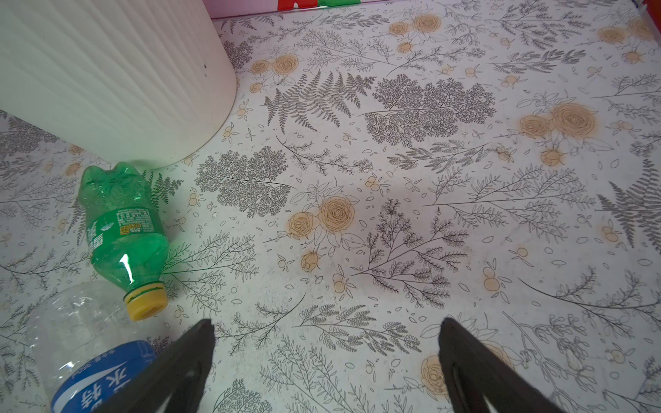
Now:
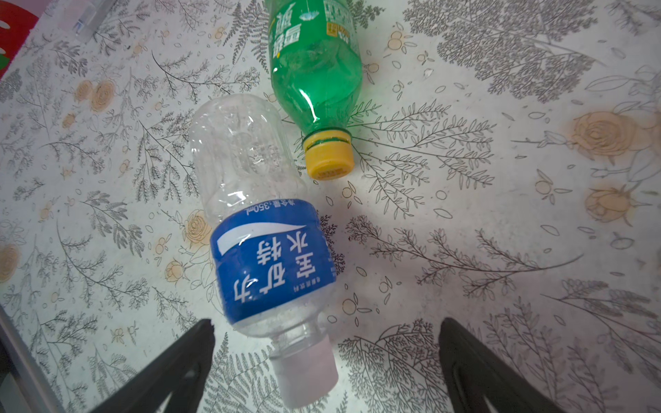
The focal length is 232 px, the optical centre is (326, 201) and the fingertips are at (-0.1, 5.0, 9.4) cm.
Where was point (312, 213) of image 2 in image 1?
[136, 348]
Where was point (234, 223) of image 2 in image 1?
[63, 389]
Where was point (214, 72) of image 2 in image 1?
[61, 257]
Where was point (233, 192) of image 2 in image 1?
[64, 365]
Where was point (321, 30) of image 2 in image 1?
[116, 234]
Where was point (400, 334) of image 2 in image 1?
[226, 397]
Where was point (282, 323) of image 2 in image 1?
out of view
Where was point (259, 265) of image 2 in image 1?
[83, 409]
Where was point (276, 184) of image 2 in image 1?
[101, 342]
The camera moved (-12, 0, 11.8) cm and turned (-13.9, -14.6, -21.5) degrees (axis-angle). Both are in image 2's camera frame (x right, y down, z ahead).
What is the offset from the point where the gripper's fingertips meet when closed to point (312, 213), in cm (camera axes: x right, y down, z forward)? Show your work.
Same point in image 1: (136, 348)
Lens distortion: small
Corrected for the turn = (136, 348) rotated by (13.9, 14.6, 21.5) degrees = (207, 213)
Shift in x = 207 − 312 = -105 px
Pixels from centre = 207 − 326 = -119 px
Depth = (focal length × move right − pixels from centre × move ahead) / shift = (232 × (-12) − (-119) × 11.8) / (-105) = (-2784 − (-1404.2)) / (-105) = -1379.8 / (-105) = 13.1 cm
Right of the camera = (x − centre x) × depth / focal length = (312 − 326) × 13.1 / 232 = -0.8 cm
Down from the camera = (y − centre y) × depth / focal length = (213 − 201) × 13.1 / 232 = 0.7 cm
From the fingertips = (right, down, depth) − fingertips = (-0.8, 0.7, 13.1) − (-0.1, 5.0, 9.4) = (-0.7, -4.3, 3.7) cm
Would the fingertips close on that exact spot? no
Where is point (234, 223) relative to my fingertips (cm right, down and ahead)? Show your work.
Same point in image 1: (63, 389)
Lens distortion: small
Corrected for the turn = (63, 389) rotated by (13.9, 14.6, 21.5) degrees = (160, 218)
Shift in x = 160 − 234 = -74 px
Pixels from centre = 160 − 326 = -166 px
Depth = (focal length × move right − pixels from centre × move ahead) / shift = (232 × (-12) − (-166) × 11.8) / (-74) = (-2784 − (-1958.8)) / (-74) = -825.2 / (-74) = 11.2 cm
Right of the camera = (x − centre x) × depth / focal length = (234 − 326) × 11.2 / 232 = -4.4 cm
Down from the camera = (y − centre y) × depth / focal length = (223 − 201) × 11.2 / 232 = 1.1 cm
From the fingertips = (right, down, depth) − fingertips = (-4.4, 1.1, 11.2) − (-0.1, 5.0, 9.4) = (-4.3, -3.9, 1.8) cm
Would the fingertips close on that exact spot? no
